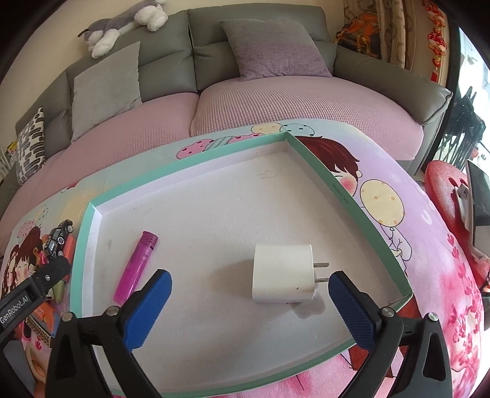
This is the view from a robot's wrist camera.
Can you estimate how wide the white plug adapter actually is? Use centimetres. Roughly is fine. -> Approximately 4 cm
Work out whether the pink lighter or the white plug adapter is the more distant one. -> The pink lighter
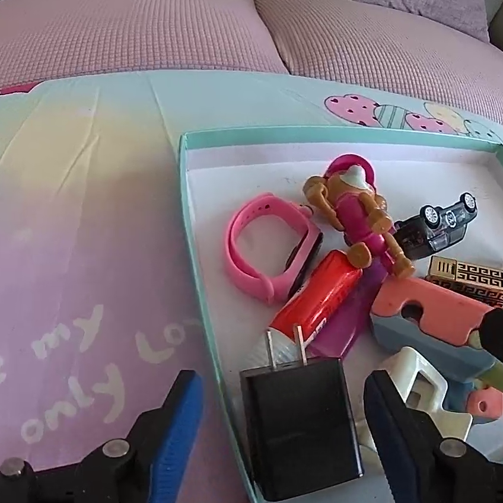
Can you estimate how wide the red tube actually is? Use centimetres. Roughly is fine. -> Approximately 2 cm
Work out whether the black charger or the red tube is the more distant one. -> The red tube
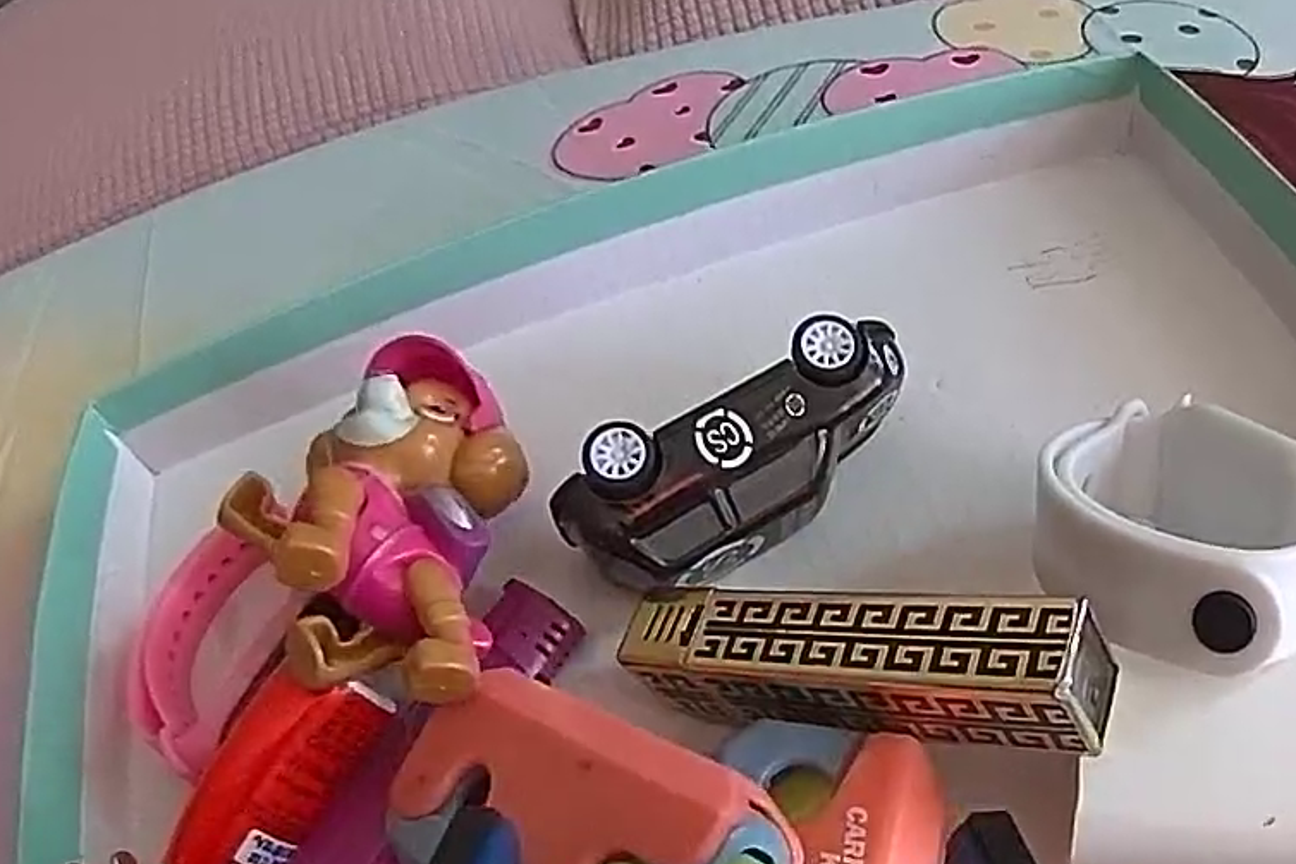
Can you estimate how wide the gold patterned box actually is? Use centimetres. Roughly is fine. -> Approximately 2 cm
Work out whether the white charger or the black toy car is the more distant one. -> The black toy car
